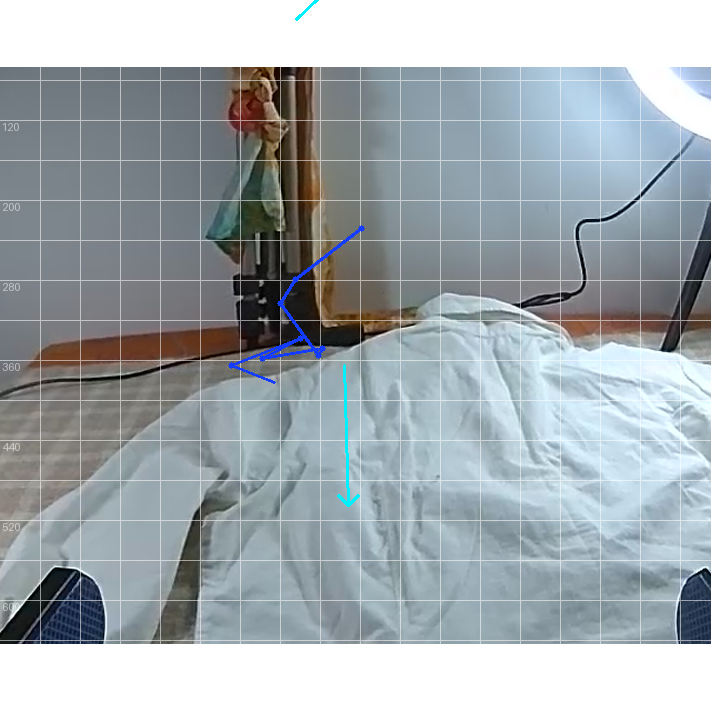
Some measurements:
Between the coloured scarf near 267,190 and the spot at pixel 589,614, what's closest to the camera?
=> The spot at pixel 589,614
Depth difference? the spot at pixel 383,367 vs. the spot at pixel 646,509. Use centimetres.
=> 19.6 cm
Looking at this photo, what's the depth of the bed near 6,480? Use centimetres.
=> 48.9 cm
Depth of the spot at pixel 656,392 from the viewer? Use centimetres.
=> 55.1 cm
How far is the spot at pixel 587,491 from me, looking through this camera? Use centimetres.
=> 43.5 cm
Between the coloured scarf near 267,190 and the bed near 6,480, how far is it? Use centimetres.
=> 35.1 cm
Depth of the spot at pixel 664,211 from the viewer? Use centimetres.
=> 71.0 cm
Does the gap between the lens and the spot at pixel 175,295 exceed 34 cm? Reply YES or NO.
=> YES
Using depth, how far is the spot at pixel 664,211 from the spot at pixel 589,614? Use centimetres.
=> 53.6 cm
